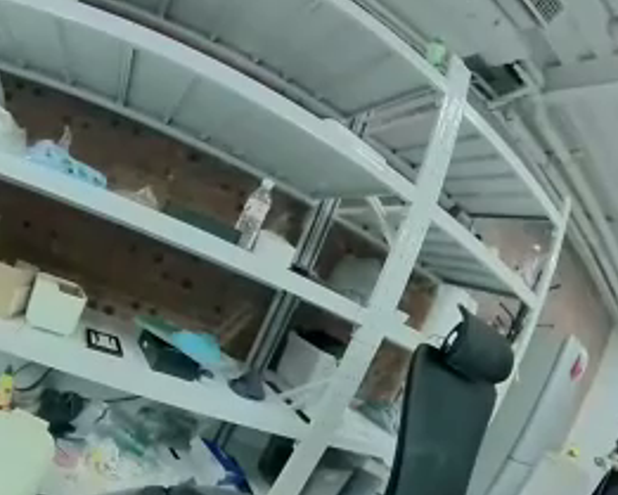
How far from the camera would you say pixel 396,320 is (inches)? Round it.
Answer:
48 in or so.
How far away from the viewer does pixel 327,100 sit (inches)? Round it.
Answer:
Approximately 64 in.
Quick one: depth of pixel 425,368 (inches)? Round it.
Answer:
The depth is 36 in.
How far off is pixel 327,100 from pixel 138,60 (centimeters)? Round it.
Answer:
Best guess: 92 cm.
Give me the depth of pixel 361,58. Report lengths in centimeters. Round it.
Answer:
127 cm or so.
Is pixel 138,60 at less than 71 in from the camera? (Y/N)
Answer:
Y.
